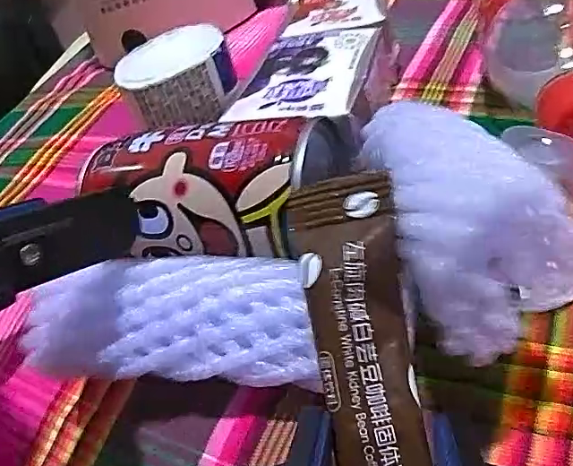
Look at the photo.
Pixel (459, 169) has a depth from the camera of 11.9 cm.
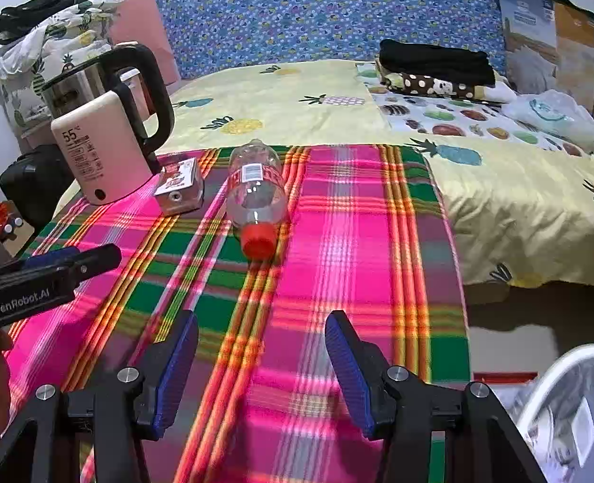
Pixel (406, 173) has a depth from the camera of 34.4 cm.
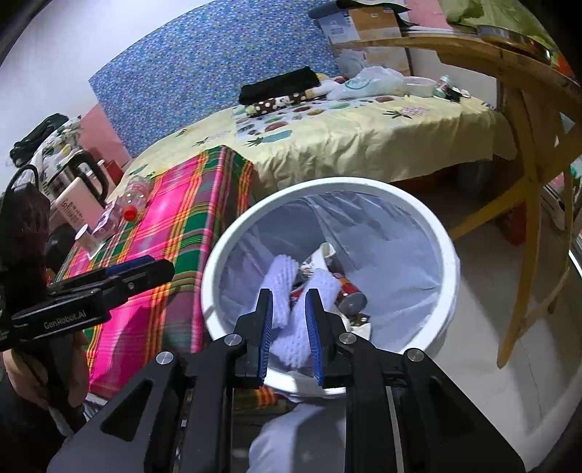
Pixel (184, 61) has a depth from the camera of 96.5 cm.
